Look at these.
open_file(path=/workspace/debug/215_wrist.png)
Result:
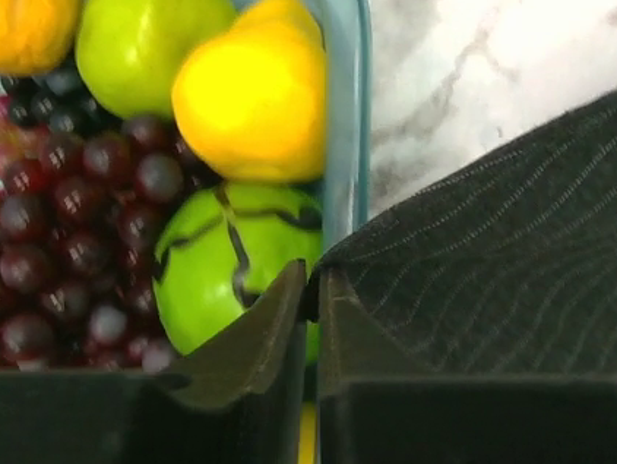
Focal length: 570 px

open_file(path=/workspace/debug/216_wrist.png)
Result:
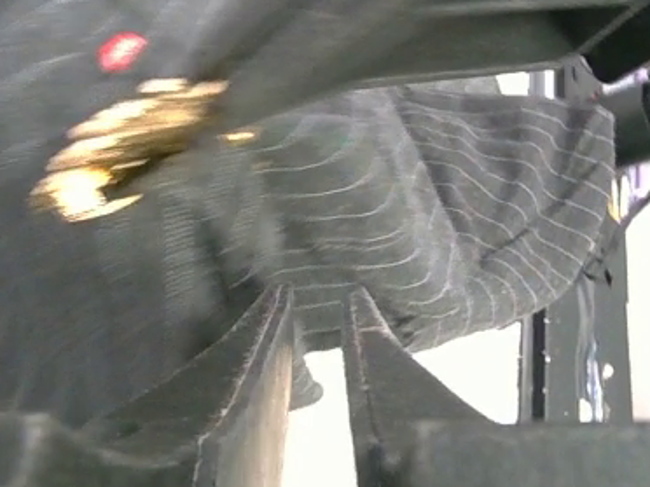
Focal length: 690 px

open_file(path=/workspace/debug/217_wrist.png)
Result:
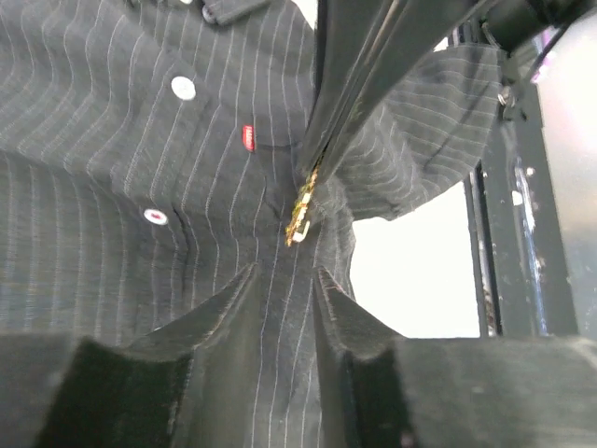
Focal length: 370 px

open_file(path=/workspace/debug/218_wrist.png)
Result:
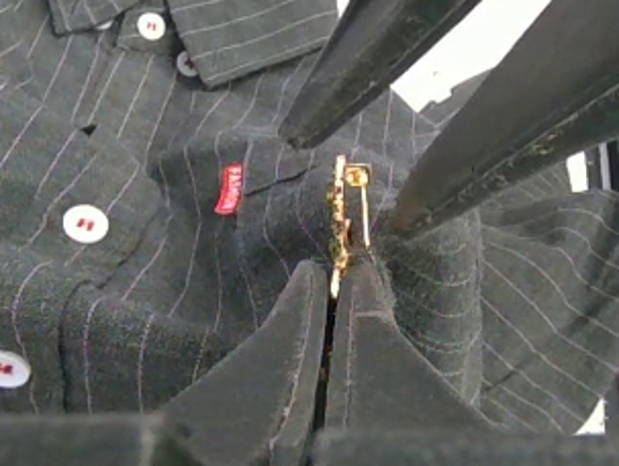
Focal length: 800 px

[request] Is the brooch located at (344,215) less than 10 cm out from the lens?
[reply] No
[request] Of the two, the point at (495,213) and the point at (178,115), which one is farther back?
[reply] point at (495,213)
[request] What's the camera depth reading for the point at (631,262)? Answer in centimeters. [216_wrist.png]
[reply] 57.5
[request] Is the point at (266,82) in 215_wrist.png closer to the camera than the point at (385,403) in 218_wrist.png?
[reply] No
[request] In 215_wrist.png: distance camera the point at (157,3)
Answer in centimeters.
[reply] 23.5
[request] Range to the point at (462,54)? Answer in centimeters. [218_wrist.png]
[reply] 46.8
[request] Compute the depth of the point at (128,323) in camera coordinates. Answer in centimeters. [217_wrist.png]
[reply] 22.2
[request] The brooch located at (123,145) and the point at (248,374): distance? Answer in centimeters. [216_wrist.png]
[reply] 4.7
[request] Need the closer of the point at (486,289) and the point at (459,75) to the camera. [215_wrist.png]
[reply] point at (486,289)
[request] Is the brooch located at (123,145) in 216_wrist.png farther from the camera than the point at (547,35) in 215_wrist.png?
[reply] No
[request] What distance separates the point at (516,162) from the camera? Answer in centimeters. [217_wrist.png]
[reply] 43.9
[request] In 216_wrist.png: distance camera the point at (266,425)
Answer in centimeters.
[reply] 10.5
